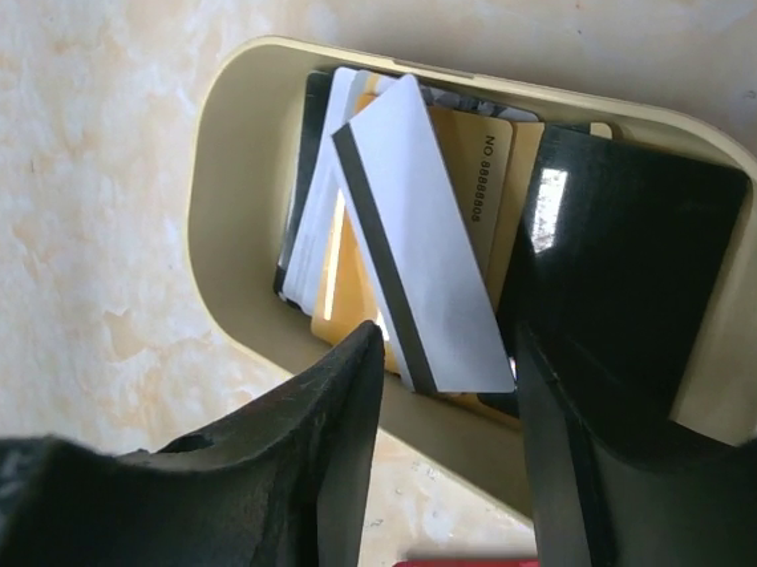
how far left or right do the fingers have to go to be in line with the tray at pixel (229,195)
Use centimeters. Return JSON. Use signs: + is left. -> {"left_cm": 8.2}
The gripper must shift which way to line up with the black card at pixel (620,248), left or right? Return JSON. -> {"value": "right"}
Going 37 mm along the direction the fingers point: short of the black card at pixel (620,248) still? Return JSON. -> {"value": false}
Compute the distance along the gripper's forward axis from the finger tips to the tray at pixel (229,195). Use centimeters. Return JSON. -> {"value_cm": 7.0}
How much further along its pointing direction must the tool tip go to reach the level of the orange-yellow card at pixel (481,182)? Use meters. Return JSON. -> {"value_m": 0.042}
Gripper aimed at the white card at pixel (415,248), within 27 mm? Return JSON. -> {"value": true}
